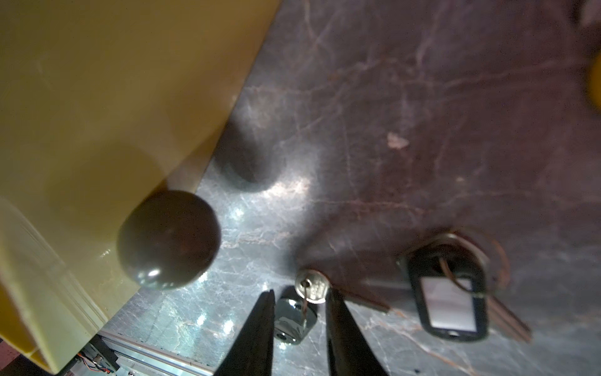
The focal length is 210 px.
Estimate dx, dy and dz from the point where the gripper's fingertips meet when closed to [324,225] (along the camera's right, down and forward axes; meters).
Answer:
(0.010, -0.035, -0.012)

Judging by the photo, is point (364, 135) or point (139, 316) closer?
point (364, 135)

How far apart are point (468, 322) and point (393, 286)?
0.028 m

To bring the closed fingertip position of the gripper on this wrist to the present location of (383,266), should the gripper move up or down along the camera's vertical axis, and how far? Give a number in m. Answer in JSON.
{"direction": "up", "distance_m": 0.020}

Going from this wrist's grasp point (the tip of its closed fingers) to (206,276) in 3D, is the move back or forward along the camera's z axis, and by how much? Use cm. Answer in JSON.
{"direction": "forward", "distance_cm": 3.4}

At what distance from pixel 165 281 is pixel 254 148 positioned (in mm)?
48

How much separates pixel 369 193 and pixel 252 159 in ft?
0.145

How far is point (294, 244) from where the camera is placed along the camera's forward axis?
9.4 centimetres

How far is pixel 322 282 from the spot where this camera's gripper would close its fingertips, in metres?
0.014

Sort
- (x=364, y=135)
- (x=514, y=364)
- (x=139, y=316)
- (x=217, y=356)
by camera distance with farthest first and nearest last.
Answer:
(x=139, y=316) > (x=217, y=356) > (x=514, y=364) > (x=364, y=135)

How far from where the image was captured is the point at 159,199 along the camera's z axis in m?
0.062

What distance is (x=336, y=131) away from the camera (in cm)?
6.6

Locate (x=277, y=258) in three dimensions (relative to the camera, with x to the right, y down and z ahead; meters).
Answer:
(-0.009, 0.034, 0.101)

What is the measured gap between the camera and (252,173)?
0.084 m

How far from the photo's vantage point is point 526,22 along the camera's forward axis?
0.044 m

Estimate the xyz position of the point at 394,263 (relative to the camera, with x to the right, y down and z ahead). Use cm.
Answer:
(3.8, 2.9, 8.1)

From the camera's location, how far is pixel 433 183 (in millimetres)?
64

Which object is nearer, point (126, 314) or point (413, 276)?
point (413, 276)

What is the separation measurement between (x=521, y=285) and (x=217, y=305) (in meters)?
0.153

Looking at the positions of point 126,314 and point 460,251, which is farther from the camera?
point 126,314

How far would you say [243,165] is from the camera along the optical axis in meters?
0.083

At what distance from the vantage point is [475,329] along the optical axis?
80 millimetres

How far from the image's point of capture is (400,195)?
69 millimetres

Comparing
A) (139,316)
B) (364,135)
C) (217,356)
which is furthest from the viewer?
(139,316)

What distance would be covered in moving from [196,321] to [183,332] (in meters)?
0.035

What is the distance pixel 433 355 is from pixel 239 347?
90mm

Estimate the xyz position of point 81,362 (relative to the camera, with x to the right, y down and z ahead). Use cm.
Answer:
(-32.4, 25.1, 31.7)
